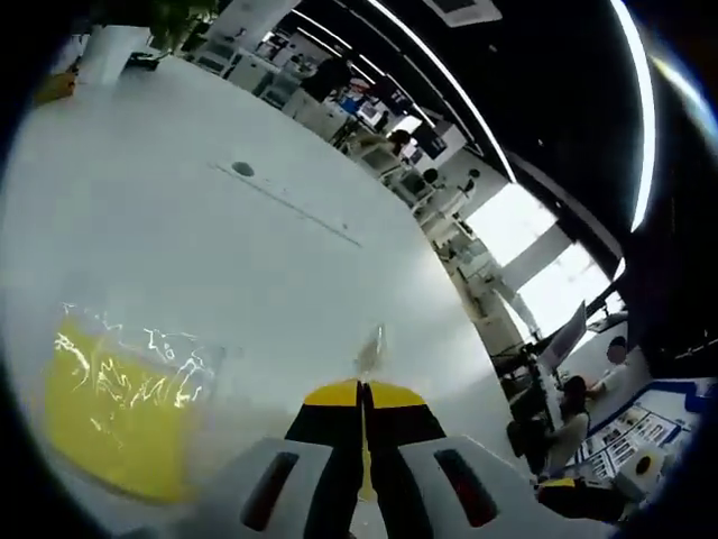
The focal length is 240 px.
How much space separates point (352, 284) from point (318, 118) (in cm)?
281.0

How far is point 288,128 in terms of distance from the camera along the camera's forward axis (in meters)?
0.622

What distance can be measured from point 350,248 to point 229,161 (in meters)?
0.251

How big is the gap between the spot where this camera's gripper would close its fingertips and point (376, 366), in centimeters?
15.1

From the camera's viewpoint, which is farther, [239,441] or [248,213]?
[248,213]

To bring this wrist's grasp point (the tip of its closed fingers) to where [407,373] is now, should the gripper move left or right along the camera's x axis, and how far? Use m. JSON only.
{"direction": "right", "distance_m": 0.061}

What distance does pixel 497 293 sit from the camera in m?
1.959

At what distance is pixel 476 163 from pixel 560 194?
10.116ft

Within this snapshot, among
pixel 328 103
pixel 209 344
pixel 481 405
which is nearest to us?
pixel 209 344

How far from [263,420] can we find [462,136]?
7399 mm

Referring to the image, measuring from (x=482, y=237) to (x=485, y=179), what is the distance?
1.763 m

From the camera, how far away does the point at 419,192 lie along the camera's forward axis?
297.7 centimetres

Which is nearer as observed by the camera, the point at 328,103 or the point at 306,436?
the point at 306,436

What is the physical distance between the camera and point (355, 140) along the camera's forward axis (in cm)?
248.1

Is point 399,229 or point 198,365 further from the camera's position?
point 399,229

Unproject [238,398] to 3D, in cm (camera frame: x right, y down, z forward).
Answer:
(-8.9, 9.1, 13.3)

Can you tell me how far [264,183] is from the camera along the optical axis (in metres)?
0.334

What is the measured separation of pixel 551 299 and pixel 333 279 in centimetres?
469.2

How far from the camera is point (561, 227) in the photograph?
3596 millimetres

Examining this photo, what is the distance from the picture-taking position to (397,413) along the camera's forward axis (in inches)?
3.06

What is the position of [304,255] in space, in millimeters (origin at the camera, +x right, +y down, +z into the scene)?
(-77, -18, 300)

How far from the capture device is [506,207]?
468.1 cm

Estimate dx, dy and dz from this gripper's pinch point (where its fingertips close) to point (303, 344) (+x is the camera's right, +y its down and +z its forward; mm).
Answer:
(-54, 19, 86)

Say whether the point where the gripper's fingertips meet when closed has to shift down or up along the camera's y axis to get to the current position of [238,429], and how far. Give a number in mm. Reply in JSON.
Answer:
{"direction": "down", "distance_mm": 58}

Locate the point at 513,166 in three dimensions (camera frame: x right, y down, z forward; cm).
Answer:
(364.3, -250.3, 456.1)

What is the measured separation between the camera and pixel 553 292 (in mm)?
3380

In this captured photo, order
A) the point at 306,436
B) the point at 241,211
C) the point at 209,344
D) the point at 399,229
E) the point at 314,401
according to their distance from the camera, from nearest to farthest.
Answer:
the point at 306,436 < the point at 314,401 < the point at 209,344 < the point at 241,211 < the point at 399,229
